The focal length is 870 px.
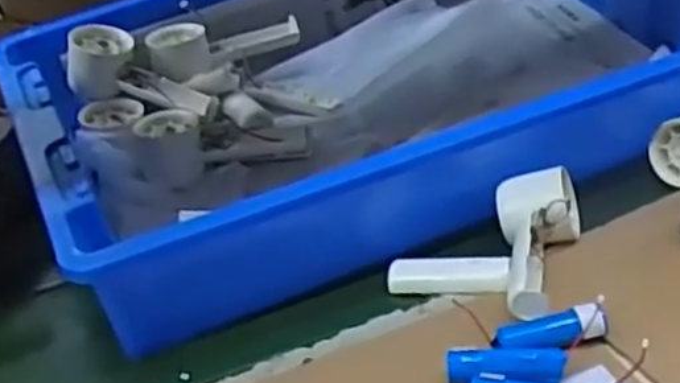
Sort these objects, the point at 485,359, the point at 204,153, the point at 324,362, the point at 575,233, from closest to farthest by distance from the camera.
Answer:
the point at 485,359, the point at 324,362, the point at 575,233, the point at 204,153

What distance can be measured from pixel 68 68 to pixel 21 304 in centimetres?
22.5

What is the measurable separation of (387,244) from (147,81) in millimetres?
291

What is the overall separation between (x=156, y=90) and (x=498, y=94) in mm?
335

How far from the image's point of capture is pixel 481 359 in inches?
21.29

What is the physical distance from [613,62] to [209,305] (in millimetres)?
479

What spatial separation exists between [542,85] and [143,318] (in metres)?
0.465

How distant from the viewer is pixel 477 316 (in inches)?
23.33

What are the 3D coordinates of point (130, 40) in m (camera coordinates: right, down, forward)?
(-0.200, -0.146, 0.848)

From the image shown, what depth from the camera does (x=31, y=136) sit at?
2.320 ft

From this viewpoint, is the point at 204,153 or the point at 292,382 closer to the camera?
the point at 292,382

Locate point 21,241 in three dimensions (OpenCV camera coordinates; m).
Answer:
(-0.274, 0.042, 0.779)

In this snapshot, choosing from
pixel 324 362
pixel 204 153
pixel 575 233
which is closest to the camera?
pixel 324 362

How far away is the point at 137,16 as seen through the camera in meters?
0.855

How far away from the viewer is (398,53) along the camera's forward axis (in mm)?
933

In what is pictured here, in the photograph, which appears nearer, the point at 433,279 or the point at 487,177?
the point at 433,279

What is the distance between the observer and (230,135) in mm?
824

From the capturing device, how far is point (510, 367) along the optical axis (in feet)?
1.756

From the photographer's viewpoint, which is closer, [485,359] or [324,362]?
[485,359]

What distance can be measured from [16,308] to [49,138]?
6.69 inches

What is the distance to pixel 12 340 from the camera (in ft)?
2.533

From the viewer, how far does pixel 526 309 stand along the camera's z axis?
22.94 inches

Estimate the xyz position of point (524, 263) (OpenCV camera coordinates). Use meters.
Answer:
(0.130, 0.050, 0.603)
